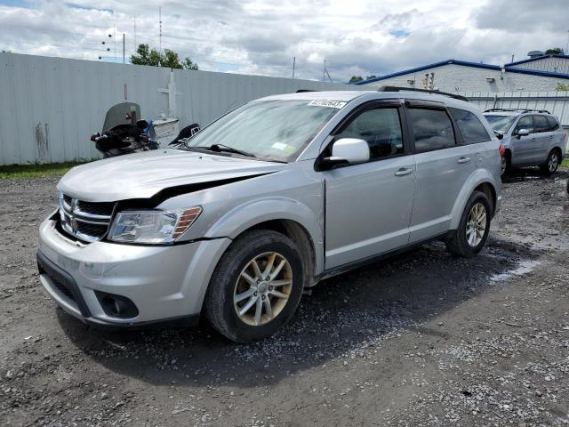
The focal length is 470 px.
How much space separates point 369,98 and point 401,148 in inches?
22.3

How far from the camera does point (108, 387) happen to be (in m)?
2.86

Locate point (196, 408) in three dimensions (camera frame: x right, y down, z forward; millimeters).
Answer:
(-498, 1110, 2697)

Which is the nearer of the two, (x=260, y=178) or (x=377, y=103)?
(x=260, y=178)

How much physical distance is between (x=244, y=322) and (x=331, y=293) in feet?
4.34

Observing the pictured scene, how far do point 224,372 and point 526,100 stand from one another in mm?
23091

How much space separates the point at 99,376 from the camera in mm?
2955

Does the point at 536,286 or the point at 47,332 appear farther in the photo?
the point at 536,286

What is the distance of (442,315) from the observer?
405 cm

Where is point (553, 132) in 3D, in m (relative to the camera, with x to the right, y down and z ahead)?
(7.87, -2.38, 13.88)

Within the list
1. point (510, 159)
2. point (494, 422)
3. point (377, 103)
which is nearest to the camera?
point (494, 422)

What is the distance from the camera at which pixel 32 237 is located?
5680mm

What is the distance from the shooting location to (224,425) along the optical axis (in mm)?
2570

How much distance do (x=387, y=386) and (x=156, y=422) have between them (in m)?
1.40

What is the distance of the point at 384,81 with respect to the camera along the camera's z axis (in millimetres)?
34125

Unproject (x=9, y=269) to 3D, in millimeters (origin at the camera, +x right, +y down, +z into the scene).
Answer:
(-2695, 544, 4645)

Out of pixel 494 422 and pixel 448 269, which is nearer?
pixel 494 422

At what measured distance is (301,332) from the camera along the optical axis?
142 inches

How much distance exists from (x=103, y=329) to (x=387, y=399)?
178 centimetres

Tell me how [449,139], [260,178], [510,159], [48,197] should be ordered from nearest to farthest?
[260,178] < [449,139] < [48,197] < [510,159]

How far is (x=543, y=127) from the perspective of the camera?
1354cm

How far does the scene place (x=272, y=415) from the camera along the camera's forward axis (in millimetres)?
2662

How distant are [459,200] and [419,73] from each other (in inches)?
1209
